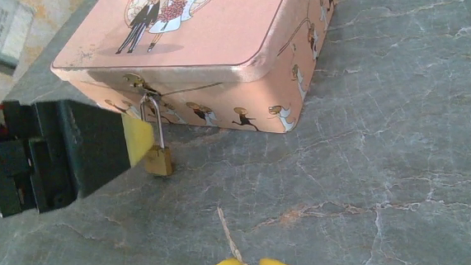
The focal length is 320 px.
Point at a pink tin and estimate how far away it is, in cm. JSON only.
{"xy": [223, 36], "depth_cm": 23.5}
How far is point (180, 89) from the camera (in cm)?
26.4
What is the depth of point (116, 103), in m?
0.33
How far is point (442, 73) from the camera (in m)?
0.25
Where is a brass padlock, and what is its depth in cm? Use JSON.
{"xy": [158, 164], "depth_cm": 29.6}
